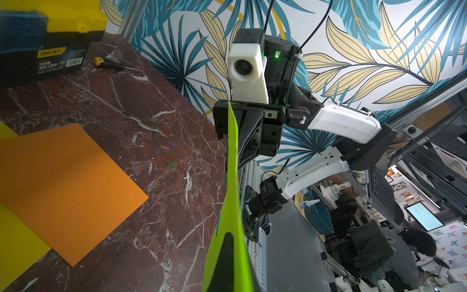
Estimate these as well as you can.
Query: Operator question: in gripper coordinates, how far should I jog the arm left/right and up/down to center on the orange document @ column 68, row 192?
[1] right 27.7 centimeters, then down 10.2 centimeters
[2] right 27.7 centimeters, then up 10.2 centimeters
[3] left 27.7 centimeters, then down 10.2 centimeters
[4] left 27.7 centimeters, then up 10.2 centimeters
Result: [3]
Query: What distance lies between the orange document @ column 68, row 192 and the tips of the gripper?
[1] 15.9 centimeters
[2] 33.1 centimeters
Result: [2]
